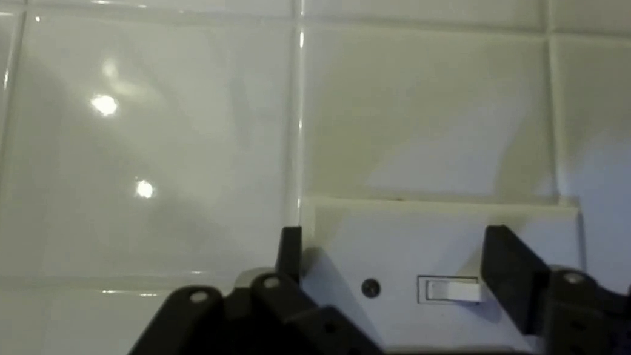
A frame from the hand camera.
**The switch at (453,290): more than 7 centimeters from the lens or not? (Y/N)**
Y

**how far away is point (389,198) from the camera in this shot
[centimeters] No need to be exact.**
roughly 18 centimeters

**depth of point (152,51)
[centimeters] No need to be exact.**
roughly 19 centimeters

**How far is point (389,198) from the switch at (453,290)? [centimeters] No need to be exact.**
roughly 4 centimeters

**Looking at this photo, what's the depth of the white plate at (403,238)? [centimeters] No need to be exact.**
roughly 17 centimeters

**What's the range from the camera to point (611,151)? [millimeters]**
roughly 191 millimeters

